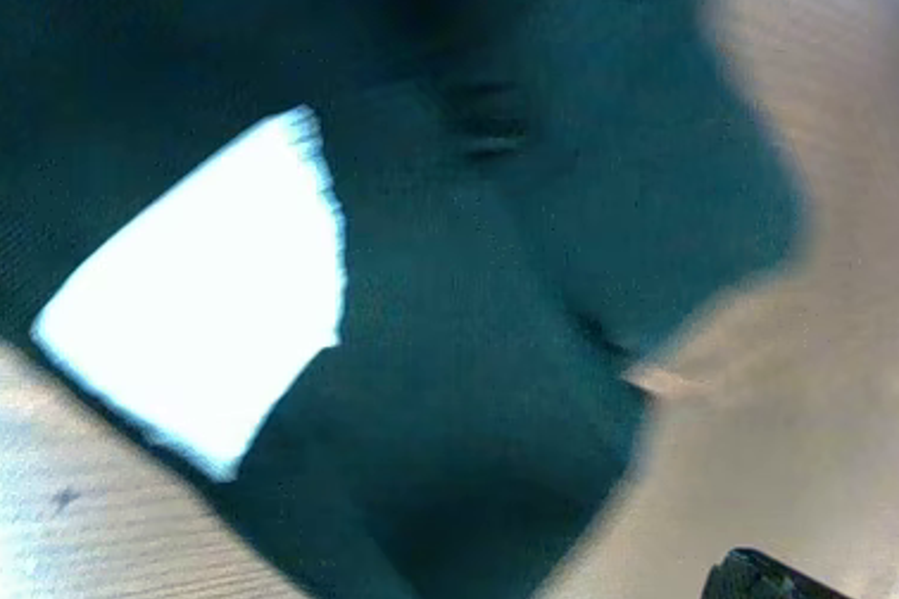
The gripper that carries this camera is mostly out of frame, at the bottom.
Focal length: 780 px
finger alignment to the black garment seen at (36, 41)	Left: 5.7cm; up: 5.6cm.
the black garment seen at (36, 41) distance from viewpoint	14.5cm.
